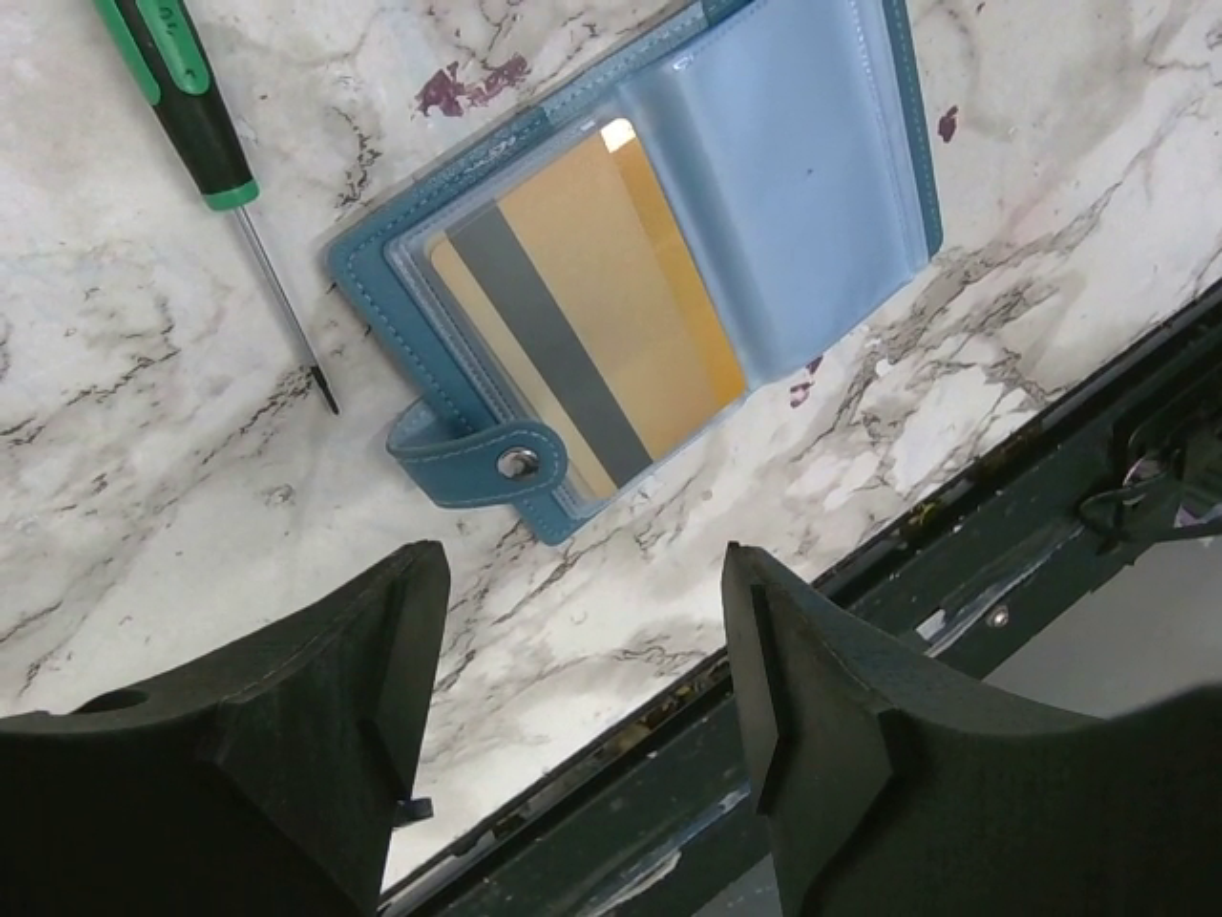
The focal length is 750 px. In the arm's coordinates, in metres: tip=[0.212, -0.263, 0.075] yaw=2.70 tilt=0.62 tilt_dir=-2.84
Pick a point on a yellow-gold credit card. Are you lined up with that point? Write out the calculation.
Yellow-gold credit card: pixel (575, 281)
Spot straight below the gripper: (512, 480)
Error right in the image ≈ 0.023 m
Error up in the image ≈ 0.043 m
Image right, in the arm's axes = (cos(yaw), sin(yaw)) = (cos(2.70), sin(2.70)) = (-0.904, 0.427)
Image up, in the arm's axes = (-sin(yaw), cos(yaw)) = (-0.427, -0.904)
Move = error right × image right + error up × image up = 0.023 × (-0.904, 0.427) + 0.043 × (-0.427, -0.904) = (-0.039, -0.029) m
Target = tip + move = (0.212, -0.263) + (-0.039, -0.029) = (0.173, -0.292) m
Distance to move = √((-0.039)² + (-0.029)²) = 0.049 m
Lined up (within 0.02 m)? 0.049 ≥ 0.02, so no
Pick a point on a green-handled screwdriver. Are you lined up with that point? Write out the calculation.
Green-handled screwdriver: pixel (155, 33)
Spot straight below the gripper: (512, 480)
Error right in the image ≈ -0.054 m
Error up in the image ≈ 0.093 m
Image right, in the arm's axes = (cos(yaw), sin(yaw)) = (cos(2.70), sin(2.70)) = (-0.904, 0.427)
Image up, in the arm's axes = (-sin(yaw), cos(yaw)) = (-0.427, -0.904)
Move = error right × image right + error up × image up = -0.054 × (-0.904, 0.427) + 0.093 × (-0.427, -0.904) = (0.009, -0.107) m
Target = tip + move = (0.212, -0.263) + (0.009, -0.107) = (0.221, -0.370) m
Distance to move = √(0.009² + (-0.107)²) = 0.107 m
Lined up (within 0.02 m)? 0.107 ≥ 0.02, so no
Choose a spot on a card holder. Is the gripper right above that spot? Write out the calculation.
Card holder: pixel (694, 218)
Spot straight below the gripper: (512, 480)
Error right in the image ≈ 0.055 m
Error up in the image ≈ 0.055 m
Image right, in the arm's axes = (cos(yaw), sin(yaw)) = (cos(2.70), sin(2.70)) = (-0.904, 0.427)
Image up, in the arm's axes = (-sin(yaw), cos(yaw)) = (-0.427, -0.904)
Move = error right × image right + error up × image up = 0.055 × (-0.904, 0.427) + 0.055 × (-0.427, -0.904) = (-0.073, -0.026) m
Target = tip + move = (0.212, -0.263) + (-0.073, -0.026) = (0.139, -0.289) m
Distance to move = √((-0.073)² + (-0.026)²) = 0.077 m
Lined up (within 0.02 m)? 0.077 ≥ 0.02, so no
